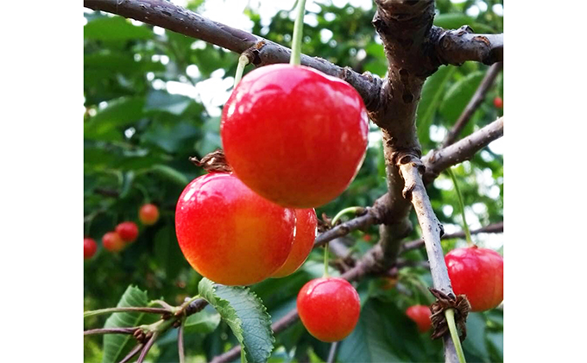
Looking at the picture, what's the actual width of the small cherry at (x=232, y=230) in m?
The small cherry at (x=232, y=230): about 0.025 m.
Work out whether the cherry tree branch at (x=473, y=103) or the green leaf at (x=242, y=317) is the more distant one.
The cherry tree branch.
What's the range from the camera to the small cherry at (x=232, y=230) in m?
Close to 0.183 m.
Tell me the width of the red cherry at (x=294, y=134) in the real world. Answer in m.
Roughly 0.025 m.
